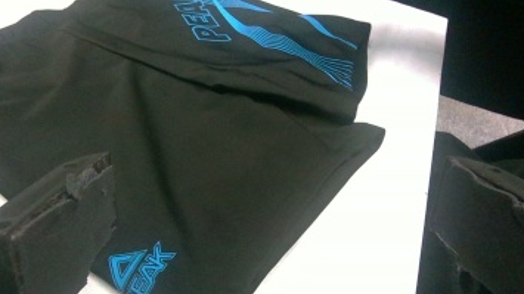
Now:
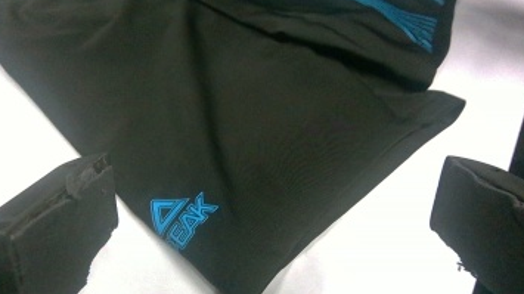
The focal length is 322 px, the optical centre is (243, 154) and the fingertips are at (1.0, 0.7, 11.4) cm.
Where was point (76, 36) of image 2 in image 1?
[19, 104]
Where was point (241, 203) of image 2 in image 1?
[197, 246]
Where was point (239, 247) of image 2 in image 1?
[200, 289]
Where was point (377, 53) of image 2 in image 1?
[306, 96]
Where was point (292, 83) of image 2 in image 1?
[235, 129]
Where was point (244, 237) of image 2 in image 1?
[204, 279]
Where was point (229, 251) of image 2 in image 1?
out of view
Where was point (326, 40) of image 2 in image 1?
[261, 88]
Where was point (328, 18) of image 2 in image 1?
[260, 68]
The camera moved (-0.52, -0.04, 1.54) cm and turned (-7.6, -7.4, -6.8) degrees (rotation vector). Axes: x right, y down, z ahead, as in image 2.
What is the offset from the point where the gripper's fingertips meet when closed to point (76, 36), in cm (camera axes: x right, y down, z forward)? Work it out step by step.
Match in image 1: (19, 104)
Lens distortion: small
With the camera's turn undone = (19, 104) rotated by (7.6, 7.4, 6.8) degrees = (79, 42)
Disparity in y = 42 - 36 = 6 px, too small to triangulate
Depth ≈ 22.8 cm
Right of the camera ≈ -12.0 cm
Down from the camera ≈ -8.4 cm
From the fingertips = (right, down, depth) - fingertips = (-12.0, -8.4, 22.8) - (1.0, 0.7, 11.4) = (-13.0, -9.1, 11.4) cm
Would the fingertips close on that exact spot? no
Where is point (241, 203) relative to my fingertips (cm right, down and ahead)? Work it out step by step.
Match in image 1: (197, 246)
Lens distortion: small
With the camera's turn undone = (197, 246) rotated by (7.6, 7.4, 6.8) degrees = (232, 197)
Disparity in x = 232 - 241 = -9 px, too small to triangulate
Depth ≈ 16.5 cm
Right of the camera = (x - centre x) · depth / focal length = (241 - 243) · 16.5 / 322 = -0.1 cm
Down from the camera = (y - centre y) · depth / focal length = (203 - 154) · 16.5 / 322 = 2.5 cm
From the fingertips = (right, down, depth) - fingertips = (-0.1, 2.5, 16.5) - (1.0, 0.7, 11.4) = (-1.1, 1.8, 5.1) cm
Would the fingertips close on that exact spot? no
